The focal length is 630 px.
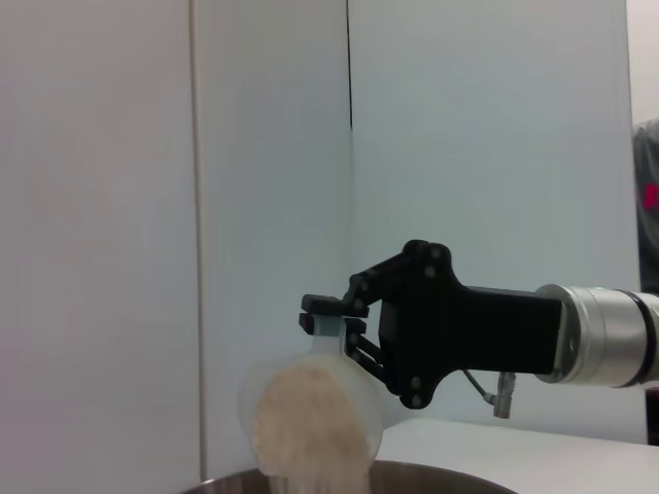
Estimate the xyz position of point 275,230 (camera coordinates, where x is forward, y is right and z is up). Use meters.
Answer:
(0.753, -0.057, 0.024)

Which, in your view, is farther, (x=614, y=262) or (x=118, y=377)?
(x=614, y=262)

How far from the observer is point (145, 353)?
0.553 m

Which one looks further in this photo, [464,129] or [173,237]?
[464,129]

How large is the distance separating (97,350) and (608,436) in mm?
629

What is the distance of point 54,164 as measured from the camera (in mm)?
478

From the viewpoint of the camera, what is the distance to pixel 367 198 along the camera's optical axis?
96.5cm

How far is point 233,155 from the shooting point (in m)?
0.681

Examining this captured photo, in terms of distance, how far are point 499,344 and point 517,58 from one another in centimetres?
64.3

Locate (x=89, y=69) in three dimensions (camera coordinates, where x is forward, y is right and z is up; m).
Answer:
(0.511, -0.188, 0.146)

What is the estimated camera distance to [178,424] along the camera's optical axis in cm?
58.5

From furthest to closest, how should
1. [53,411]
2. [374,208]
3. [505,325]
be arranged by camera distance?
[374,208] → [53,411] → [505,325]

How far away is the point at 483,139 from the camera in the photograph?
88.4cm

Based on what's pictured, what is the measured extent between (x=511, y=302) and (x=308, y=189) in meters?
0.529

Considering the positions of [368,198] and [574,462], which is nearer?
[574,462]

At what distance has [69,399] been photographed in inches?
19.12

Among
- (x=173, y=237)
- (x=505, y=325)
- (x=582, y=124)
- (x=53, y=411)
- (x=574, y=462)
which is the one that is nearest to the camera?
(x=505, y=325)

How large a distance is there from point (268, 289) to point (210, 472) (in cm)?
21.1

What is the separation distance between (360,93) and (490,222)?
29.0 centimetres

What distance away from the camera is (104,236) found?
518 millimetres

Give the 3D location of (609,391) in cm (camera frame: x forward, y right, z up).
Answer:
(79.5, 35.9, -17.8)

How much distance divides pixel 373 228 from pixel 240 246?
322mm

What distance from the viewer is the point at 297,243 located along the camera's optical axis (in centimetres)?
80.0
